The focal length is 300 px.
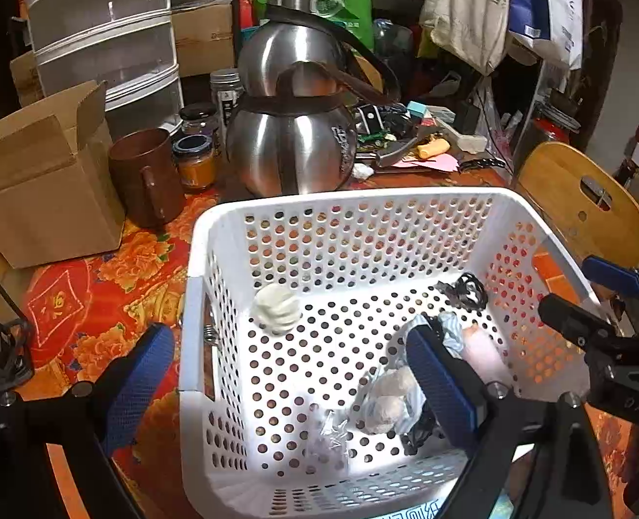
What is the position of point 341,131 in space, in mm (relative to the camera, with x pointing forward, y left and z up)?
(318, -27, 144)

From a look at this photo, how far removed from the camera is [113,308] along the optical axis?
276 millimetres

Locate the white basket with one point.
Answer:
(347, 206)

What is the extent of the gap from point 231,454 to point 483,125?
882 mm

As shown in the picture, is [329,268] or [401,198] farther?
[329,268]

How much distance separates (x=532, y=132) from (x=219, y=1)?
3.097 feet

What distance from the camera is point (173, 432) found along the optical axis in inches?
8.09

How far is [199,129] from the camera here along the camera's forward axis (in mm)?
392

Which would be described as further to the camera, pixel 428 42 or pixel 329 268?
pixel 428 42

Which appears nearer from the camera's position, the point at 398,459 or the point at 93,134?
the point at 398,459

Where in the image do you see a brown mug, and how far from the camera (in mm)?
[146, 181], 290 mm

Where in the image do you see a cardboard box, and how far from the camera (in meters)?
(38, 191), 0.219 meters

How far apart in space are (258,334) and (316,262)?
85 millimetres

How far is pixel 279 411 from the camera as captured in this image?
224 millimetres

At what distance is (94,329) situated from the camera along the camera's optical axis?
254 millimetres

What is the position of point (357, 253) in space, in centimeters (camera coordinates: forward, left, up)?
(27.7, -3.5, 0.5)

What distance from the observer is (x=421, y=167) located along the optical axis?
48.2 centimetres

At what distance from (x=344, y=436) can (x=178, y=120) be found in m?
0.485

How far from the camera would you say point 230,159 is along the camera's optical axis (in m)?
0.343

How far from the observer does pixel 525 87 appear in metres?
0.654
